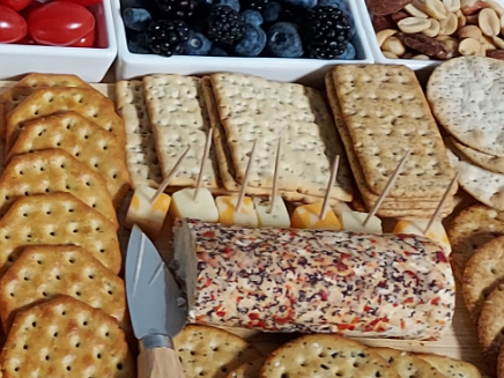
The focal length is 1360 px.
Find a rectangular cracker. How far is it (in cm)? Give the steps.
Position in the image: (274, 125)
Edge pixels: (210, 81), (353, 194)
Size in the image = √((353 - 210)² + (194 - 81)²) = 182 px
Real size ≈ 8.0 cm
Depth = focal length · real size / size in the image = 1360 · 8.0 / 182 = 59.8 cm
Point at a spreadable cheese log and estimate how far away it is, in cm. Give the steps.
Position in the image: (313, 280)
Edge pixels: (177, 268), (454, 294)
Size in the image = √((454 - 177)² + (294 - 268)²) = 278 px
Real size ≈ 11.1 cm
Depth = focal length · real size / size in the image = 1360 · 11.1 / 278 = 54.3 cm
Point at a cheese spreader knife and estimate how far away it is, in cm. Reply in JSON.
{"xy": [163, 377], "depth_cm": 49.9}
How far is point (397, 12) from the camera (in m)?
0.664
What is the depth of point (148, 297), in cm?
53.3
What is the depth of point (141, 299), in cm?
53.2
